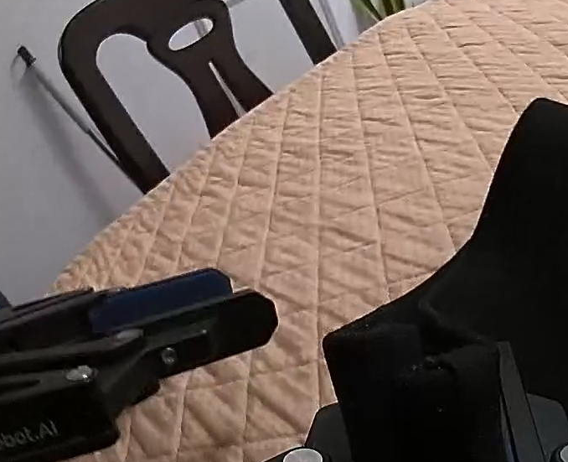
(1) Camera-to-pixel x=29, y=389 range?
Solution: Pixel x=29, y=389 lies at roughly 0.107 meters from the camera.
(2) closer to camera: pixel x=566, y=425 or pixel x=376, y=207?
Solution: Of the two, pixel x=566, y=425 and pixel x=376, y=207, the one nearest the camera is pixel x=566, y=425.
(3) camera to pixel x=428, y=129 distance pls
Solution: In this image, the depth of pixel x=428, y=129 is roughly 0.285 meters.
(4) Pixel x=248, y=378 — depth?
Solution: The estimated depth of pixel x=248, y=378 from the camera is 0.193 meters.
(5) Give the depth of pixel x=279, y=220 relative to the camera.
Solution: From where the picture was taken, pixel x=279, y=220 is about 0.277 meters away.
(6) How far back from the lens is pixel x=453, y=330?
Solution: Seen from the camera, pixel x=453, y=330 lies at a depth of 0.139 meters.
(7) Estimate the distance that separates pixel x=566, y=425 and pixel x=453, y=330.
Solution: The estimated distance from pixel x=453, y=330 to pixel x=566, y=425 is 0.064 meters.
